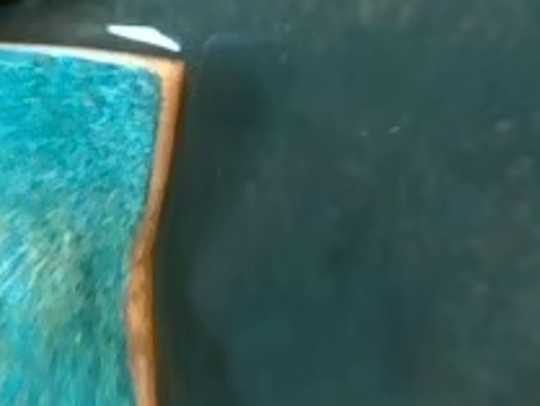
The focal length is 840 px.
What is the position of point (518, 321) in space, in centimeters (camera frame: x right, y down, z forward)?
(6.4, 3.0, 21.6)

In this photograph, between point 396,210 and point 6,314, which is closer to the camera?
point 6,314

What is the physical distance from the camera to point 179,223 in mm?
209

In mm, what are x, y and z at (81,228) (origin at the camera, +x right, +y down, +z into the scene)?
(-40, 5, 179)

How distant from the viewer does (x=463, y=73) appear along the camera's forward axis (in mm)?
208

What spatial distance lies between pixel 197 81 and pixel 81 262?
2.11 inches

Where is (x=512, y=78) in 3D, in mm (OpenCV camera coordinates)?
(61, -31, 208)

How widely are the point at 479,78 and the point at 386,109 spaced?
0.025 m

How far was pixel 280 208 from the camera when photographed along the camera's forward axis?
0.689 feet

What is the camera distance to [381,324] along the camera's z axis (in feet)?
0.705

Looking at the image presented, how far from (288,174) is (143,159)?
45mm

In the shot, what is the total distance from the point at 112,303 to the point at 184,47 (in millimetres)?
64

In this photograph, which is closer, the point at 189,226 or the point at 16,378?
the point at 16,378

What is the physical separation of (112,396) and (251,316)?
0.044 metres

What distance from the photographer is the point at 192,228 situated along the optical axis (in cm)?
21.0

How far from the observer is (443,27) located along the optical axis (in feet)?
0.675

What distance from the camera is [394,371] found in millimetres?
216

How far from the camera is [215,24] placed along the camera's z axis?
0.203m

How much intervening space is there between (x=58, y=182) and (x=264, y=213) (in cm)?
5.6

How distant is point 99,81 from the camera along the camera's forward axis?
0.566 ft

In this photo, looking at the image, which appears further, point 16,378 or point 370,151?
point 370,151
